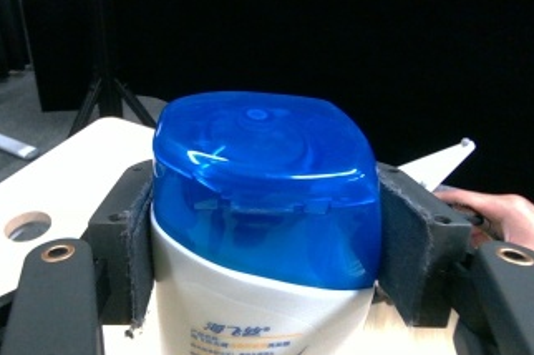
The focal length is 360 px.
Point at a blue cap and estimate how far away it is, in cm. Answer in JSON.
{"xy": [266, 194], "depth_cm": 7.0}
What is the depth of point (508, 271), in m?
0.062
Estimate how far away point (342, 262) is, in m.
0.076
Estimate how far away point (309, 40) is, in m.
1.132
